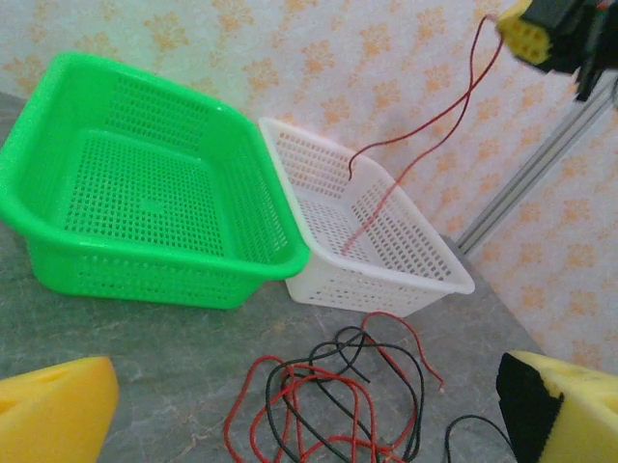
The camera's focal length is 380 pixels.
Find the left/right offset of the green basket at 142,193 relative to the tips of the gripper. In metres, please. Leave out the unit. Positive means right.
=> -0.208
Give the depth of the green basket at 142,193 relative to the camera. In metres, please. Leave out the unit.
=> 0.471
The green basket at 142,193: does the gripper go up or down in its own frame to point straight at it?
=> down
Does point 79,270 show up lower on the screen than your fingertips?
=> no
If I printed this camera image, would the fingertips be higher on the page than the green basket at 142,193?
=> no
